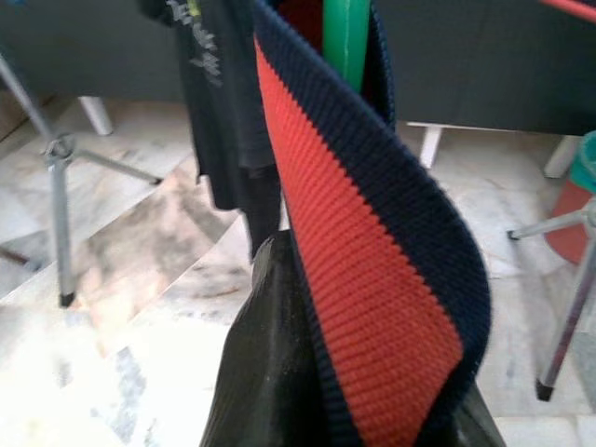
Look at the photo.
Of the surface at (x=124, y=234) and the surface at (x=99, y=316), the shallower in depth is the surface at (x=99, y=316).
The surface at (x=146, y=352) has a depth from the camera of 80 cm.
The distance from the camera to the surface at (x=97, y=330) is 83 cm.
